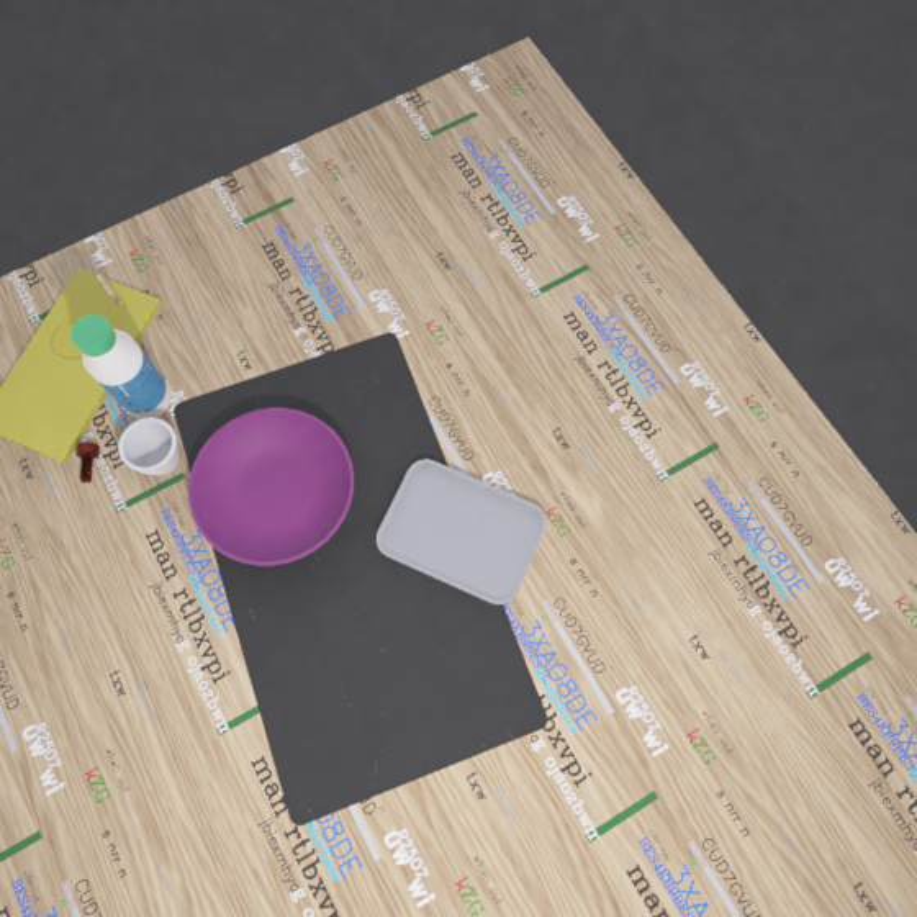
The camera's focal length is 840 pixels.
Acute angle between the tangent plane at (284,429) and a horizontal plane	45°
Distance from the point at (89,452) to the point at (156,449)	6 centimetres
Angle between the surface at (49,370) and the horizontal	0°
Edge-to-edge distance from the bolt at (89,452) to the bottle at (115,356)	4 centimetres
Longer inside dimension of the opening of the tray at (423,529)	12 centimetres
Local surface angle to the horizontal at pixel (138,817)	0°
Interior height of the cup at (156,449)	3 centimetres
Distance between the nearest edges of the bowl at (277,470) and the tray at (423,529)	3 centimetres
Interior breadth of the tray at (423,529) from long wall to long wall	9 centimetres
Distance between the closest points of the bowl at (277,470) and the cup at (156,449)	2 centimetres
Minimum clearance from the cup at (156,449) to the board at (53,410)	6 centimetres
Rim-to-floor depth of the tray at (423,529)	1 centimetre
